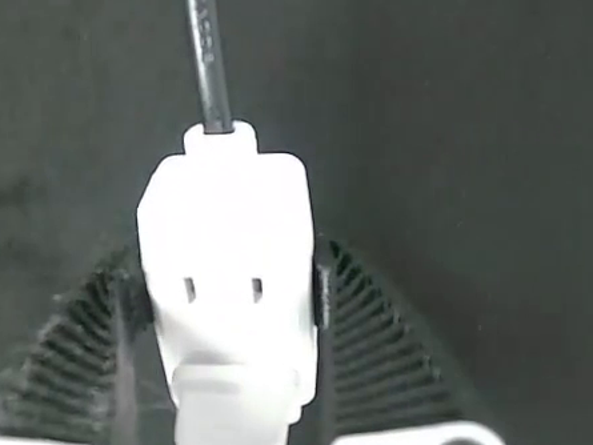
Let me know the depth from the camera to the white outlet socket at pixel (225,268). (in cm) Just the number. 11.4
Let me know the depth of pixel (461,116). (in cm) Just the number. 18.4
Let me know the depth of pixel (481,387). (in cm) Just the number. 20.0
